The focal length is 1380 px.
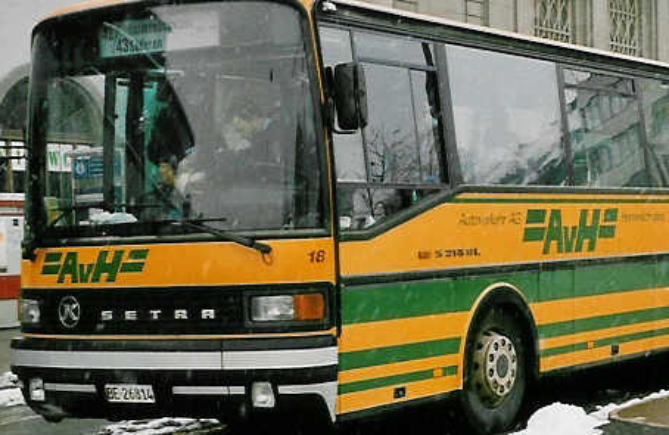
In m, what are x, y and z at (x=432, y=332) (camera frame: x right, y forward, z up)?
(0.66, 9.34, -0.78)

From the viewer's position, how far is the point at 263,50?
856 centimetres

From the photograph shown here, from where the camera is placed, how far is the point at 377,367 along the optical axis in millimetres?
8777

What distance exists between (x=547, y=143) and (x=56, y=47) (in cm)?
390

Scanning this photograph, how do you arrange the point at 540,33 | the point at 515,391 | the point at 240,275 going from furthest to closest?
the point at 540,33
the point at 515,391
the point at 240,275

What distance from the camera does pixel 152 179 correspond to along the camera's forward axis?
8756 mm

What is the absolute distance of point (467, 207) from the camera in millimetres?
9833

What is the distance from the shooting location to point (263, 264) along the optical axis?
8.26m

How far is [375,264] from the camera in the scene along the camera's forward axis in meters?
8.79

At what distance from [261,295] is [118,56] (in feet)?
6.37

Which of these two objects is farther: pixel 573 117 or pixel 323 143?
pixel 573 117

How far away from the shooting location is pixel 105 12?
9.19 meters

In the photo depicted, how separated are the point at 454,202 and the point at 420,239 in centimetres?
55

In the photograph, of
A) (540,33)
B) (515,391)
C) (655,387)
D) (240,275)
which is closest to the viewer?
(240,275)

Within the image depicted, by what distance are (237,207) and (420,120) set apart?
1.75m

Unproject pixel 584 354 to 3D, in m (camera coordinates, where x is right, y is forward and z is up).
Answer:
(2.04, 11.16, -1.12)

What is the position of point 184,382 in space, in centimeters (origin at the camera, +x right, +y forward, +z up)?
(-89, 835, -99)

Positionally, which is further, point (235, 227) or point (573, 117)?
point (573, 117)

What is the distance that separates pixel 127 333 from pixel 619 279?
191 inches

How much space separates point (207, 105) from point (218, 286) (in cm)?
113

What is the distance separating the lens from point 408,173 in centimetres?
930

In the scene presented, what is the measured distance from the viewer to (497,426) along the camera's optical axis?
9.87m
